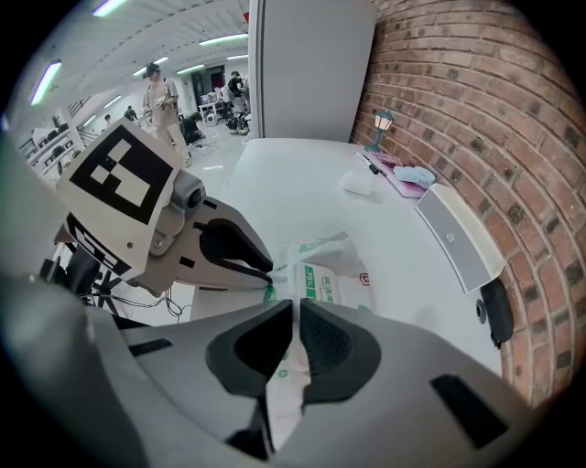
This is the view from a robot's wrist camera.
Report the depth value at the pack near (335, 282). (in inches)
approximately 5.8 inches
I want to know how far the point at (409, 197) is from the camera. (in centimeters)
approximately 32.3 centimeters
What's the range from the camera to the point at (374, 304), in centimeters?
approximately 16.2 centimeters
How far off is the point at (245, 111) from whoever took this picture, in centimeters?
approximately 250.3 centimeters
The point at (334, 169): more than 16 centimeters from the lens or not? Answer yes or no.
yes
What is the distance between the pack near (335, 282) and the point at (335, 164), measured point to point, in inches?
approximately 14.6 inches
